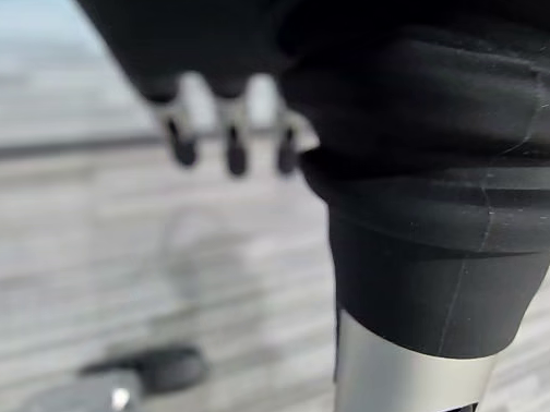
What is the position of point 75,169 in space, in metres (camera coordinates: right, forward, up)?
(-0.374, 0.654, 0.067)

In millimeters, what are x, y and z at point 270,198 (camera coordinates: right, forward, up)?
(-10, 725, 14)

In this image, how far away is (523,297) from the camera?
115mm

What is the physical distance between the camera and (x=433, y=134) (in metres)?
0.085

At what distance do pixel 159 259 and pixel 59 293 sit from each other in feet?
0.559

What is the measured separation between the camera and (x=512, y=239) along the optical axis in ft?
0.248

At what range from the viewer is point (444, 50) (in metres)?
0.066

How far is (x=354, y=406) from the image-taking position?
0.115m

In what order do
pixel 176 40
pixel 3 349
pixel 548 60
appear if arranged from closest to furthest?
pixel 548 60 → pixel 176 40 → pixel 3 349

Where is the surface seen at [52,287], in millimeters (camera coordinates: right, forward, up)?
(-380, 580, -140)

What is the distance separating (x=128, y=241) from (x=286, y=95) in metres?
0.615

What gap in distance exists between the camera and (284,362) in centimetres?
63.5

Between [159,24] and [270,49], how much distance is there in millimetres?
40

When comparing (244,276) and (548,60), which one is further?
(244,276)

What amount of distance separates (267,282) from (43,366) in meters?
0.400

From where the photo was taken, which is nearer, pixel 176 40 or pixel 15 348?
pixel 176 40

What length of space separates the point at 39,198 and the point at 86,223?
0.092 meters

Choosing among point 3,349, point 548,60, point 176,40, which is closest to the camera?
point 548,60

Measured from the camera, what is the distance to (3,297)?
560 mm

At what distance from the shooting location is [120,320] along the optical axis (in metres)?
0.587

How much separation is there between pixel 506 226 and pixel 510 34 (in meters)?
0.038

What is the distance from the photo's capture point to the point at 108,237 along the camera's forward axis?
62.8 cm
